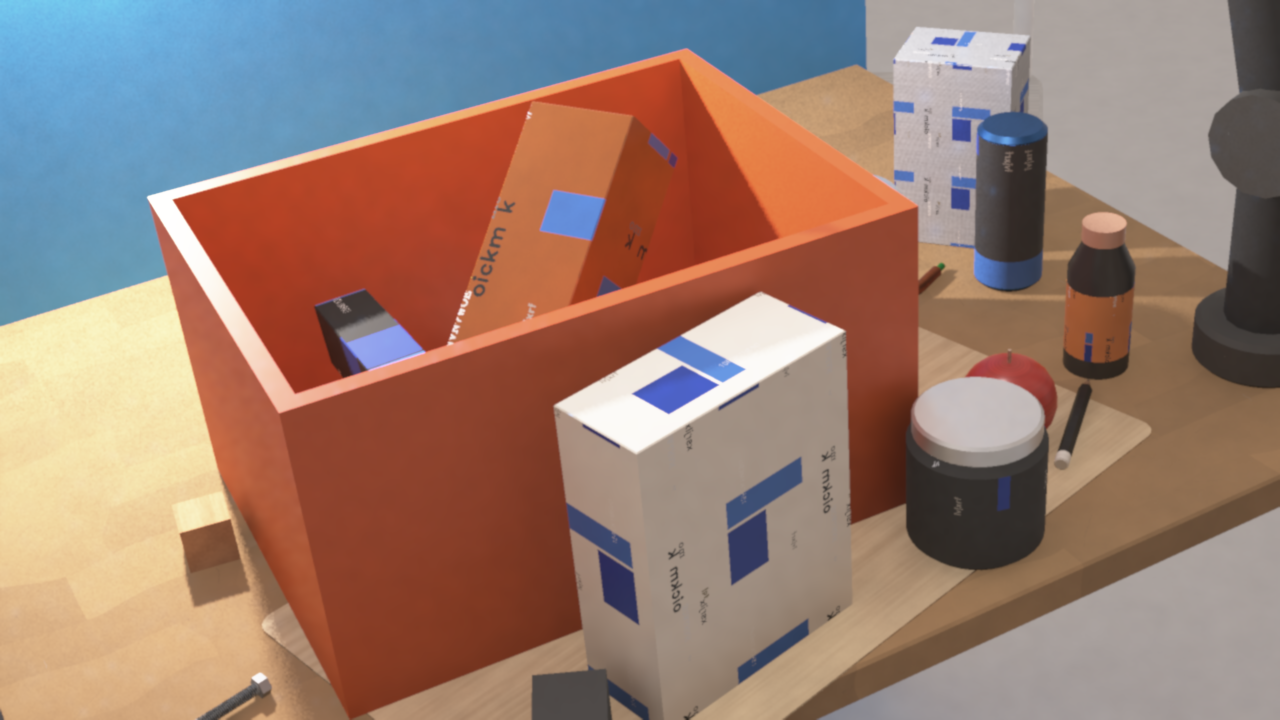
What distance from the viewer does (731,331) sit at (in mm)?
1012

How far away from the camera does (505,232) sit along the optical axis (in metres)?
1.128

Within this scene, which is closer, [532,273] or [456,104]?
[532,273]

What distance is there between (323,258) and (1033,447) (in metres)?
0.498

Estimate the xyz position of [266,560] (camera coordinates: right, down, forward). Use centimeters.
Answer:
(-24.9, 13.3, 119.4)

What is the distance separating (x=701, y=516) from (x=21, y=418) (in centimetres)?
64.7

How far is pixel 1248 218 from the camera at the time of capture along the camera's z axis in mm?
1231

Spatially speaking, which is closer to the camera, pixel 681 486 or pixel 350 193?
pixel 681 486

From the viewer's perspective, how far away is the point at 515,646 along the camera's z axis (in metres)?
1.093

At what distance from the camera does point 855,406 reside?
113.0cm

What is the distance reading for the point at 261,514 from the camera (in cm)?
114.3

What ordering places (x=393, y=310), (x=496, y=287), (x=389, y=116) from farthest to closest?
(x=389, y=116) → (x=393, y=310) → (x=496, y=287)

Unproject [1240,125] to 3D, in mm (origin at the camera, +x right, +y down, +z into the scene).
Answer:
(398, -155, 1189)

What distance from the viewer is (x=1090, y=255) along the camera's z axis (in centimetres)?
125.7

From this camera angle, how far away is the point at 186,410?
1365 millimetres

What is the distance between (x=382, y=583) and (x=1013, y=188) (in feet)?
1.974

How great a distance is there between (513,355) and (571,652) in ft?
0.686
